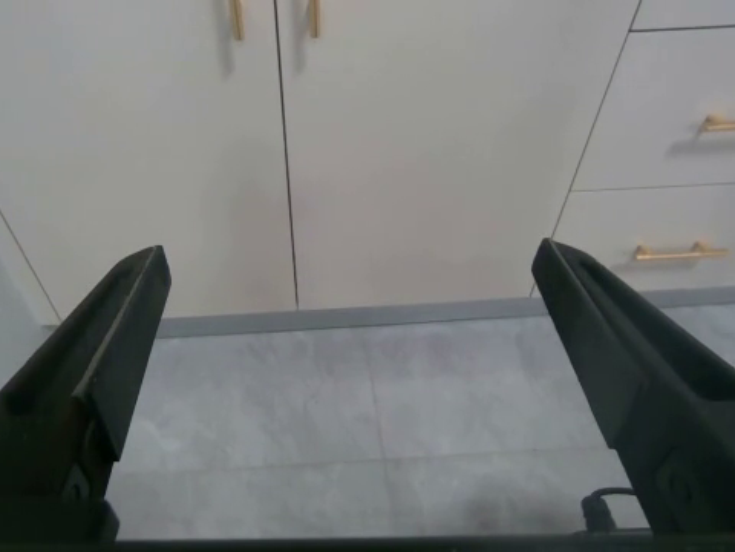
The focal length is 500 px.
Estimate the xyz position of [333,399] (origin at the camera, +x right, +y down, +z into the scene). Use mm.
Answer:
(-64, 229, 917)

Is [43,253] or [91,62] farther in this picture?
[43,253]

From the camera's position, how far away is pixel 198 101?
1.968ft

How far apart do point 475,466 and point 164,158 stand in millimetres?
687

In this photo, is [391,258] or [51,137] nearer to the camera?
[51,137]

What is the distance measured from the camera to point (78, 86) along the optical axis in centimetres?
56.1

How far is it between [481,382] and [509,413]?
0.244 ft

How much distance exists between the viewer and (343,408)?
35.55 inches

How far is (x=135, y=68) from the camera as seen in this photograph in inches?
22.00

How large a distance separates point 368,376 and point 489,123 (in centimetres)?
50.8

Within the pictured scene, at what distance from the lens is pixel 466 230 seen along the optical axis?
2.670 feet

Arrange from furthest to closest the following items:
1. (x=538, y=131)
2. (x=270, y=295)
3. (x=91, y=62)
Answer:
1. (x=270, y=295)
2. (x=538, y=131)
3. (x=91, y=62)

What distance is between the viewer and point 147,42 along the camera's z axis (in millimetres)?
542

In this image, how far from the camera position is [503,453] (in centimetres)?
85.9

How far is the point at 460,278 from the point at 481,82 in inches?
13.91

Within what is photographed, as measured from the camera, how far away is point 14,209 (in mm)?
659

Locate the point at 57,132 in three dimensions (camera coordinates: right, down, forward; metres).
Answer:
(-0.396, -0.184, 0.595)

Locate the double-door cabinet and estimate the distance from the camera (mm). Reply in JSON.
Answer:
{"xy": [287, 138], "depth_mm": 654}
